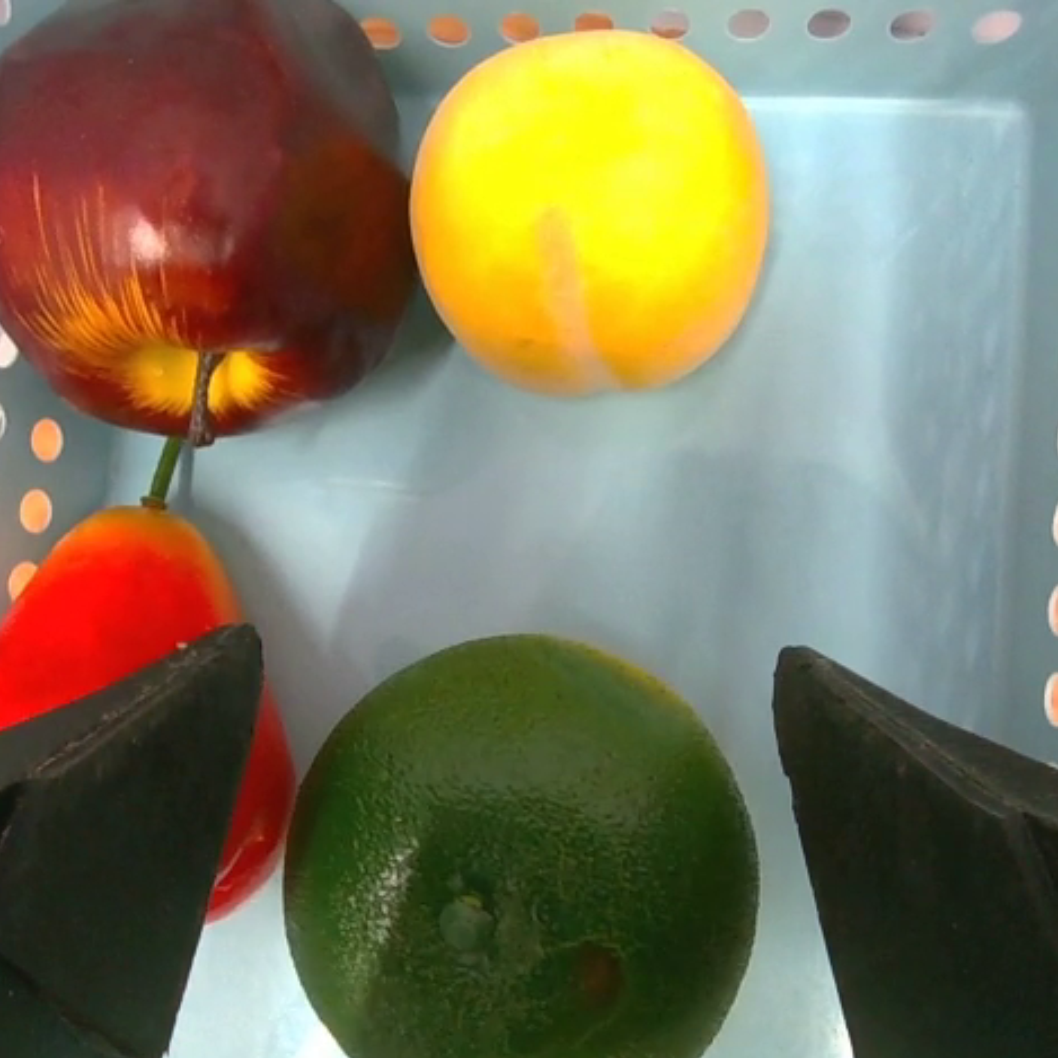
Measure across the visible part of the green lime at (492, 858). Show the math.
Actual size ~ 6.9 cm
Opposite edges: (287, 858), (756, 858)
Apparent size = 756 - 287 = 469 px
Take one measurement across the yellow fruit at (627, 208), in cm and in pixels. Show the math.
Actual size ~ 5.8 cm
Opposite edges: (411, 227), (768, 196)
Apparent size = sqrt((768 - 411)**2 + (227 - 196)**2) = 358 px
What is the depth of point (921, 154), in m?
0.177
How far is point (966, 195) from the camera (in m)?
0.174
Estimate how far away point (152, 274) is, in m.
0.126
